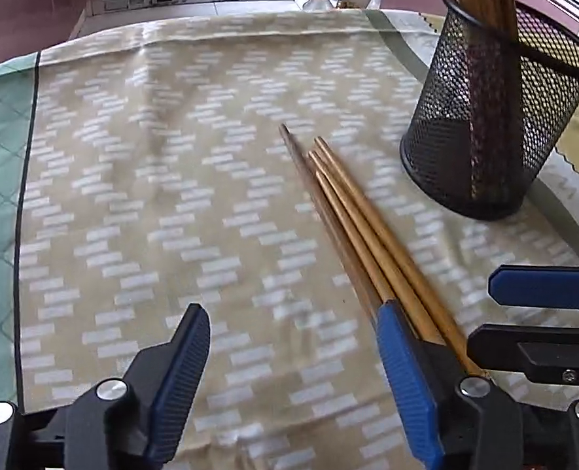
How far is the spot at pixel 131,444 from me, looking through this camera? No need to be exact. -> 7 cm.
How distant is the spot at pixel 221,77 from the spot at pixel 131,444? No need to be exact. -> 24 cm.
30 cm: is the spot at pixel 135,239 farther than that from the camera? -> No.
